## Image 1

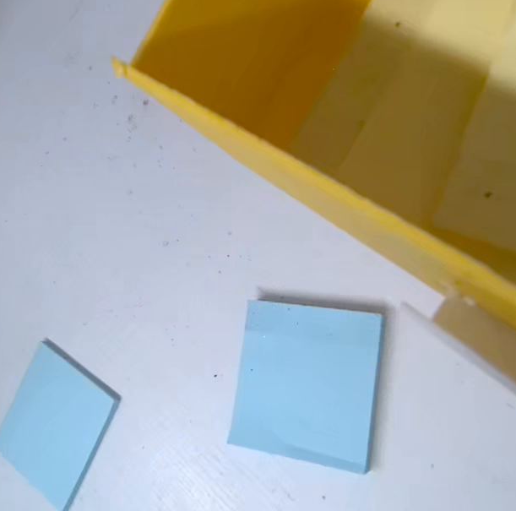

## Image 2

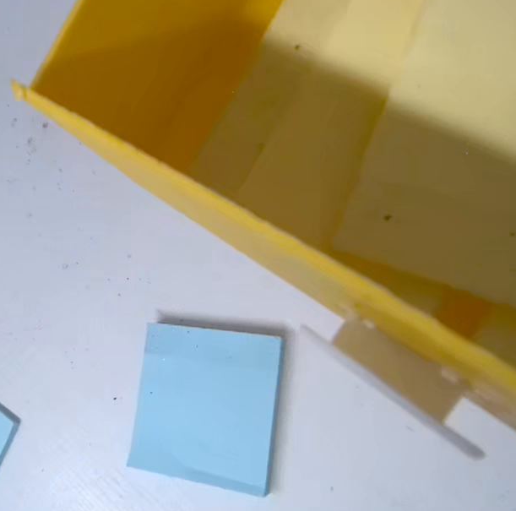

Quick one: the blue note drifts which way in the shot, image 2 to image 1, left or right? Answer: right
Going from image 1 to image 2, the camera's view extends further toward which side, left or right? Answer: right
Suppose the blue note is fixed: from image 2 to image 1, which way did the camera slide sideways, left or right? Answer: left
